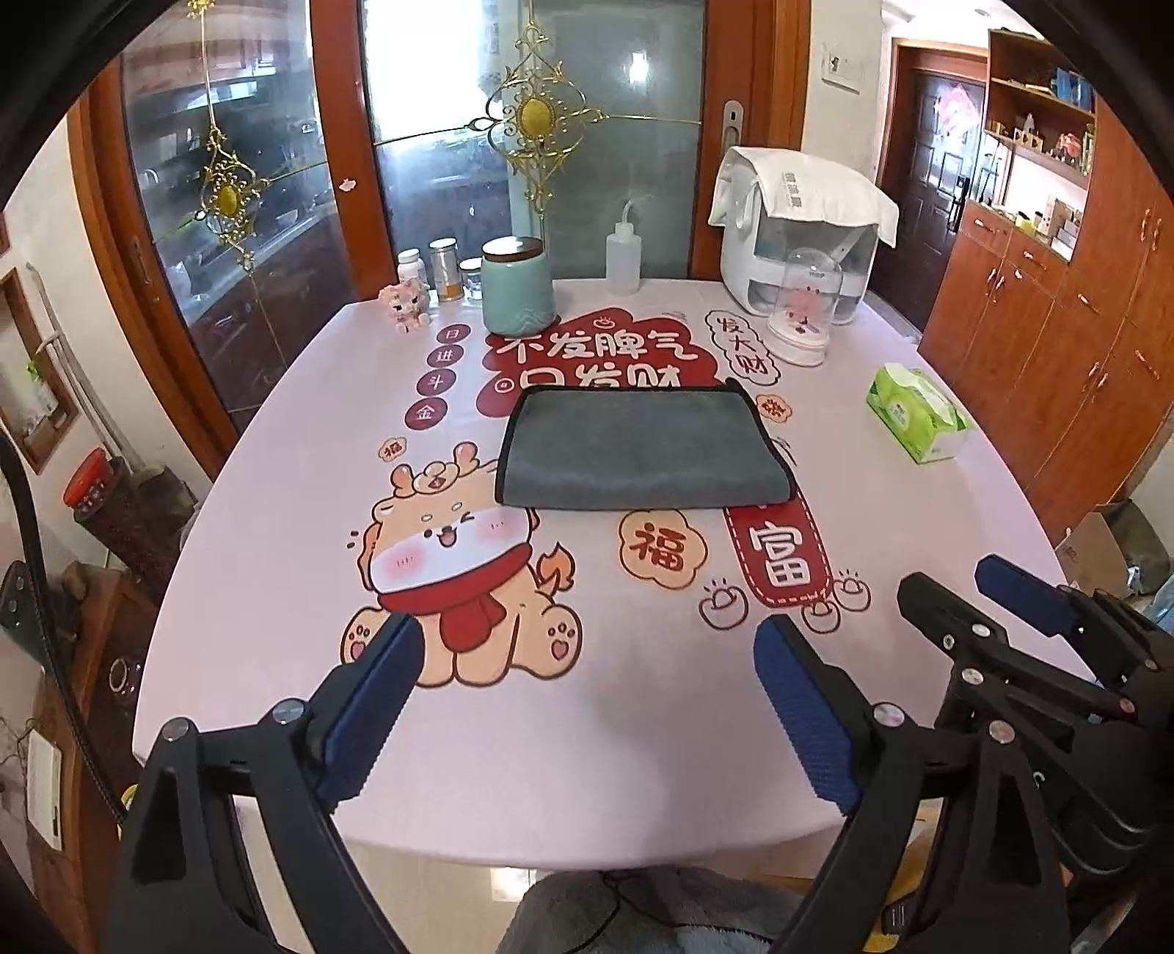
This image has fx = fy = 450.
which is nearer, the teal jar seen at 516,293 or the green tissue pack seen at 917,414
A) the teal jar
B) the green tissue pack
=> B) the green tissue pack
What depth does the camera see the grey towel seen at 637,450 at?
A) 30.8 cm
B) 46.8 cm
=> B) 46.8 cm
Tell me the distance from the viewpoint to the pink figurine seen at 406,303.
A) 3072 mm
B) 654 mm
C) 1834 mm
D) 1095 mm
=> B) 654 mm
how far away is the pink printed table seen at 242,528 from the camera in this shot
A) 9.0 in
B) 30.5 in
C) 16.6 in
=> C) 16.6 in
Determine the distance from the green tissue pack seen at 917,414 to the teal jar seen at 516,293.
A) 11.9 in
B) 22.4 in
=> B) 22.4 in
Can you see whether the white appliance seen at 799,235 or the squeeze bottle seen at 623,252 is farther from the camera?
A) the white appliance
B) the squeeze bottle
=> B) the squeeze bottle
